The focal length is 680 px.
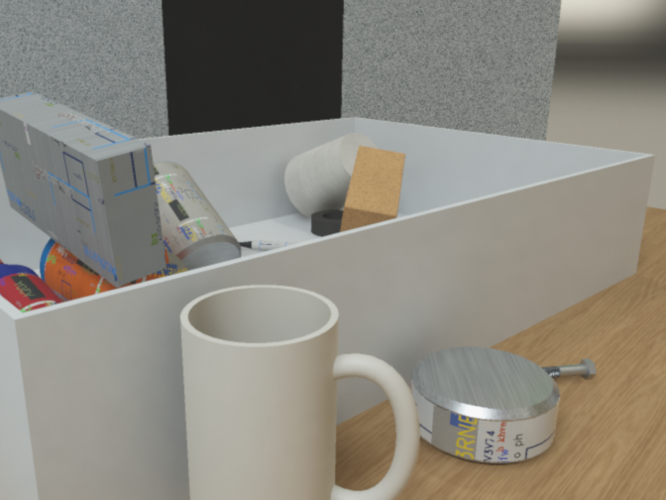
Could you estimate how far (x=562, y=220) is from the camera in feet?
1.822

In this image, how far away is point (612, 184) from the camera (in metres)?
0.606

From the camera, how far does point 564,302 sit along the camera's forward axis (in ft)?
1.946

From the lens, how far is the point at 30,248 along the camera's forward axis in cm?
65.1

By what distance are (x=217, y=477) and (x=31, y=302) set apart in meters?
0.211

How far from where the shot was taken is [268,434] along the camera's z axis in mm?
265

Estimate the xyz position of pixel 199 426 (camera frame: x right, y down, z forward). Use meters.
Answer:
(-0.054, 0.072, 0.274)

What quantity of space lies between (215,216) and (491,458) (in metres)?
0.314

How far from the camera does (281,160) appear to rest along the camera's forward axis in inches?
33.45

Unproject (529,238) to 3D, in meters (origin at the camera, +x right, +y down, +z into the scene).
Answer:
(0.151, -0.009, 0.525)

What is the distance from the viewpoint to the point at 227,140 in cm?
78.5

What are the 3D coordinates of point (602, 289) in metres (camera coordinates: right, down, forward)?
(0.252, 0.037, 0.643)

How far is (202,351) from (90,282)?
0.797 ft

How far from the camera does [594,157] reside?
2.282 ft

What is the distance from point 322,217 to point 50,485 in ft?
1.774

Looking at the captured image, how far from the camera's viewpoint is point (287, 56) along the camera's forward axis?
203.2 centimetres

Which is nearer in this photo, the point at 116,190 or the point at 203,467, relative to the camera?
the point at 203,467

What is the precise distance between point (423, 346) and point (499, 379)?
70 millimetres

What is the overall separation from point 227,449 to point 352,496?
0.067 metres
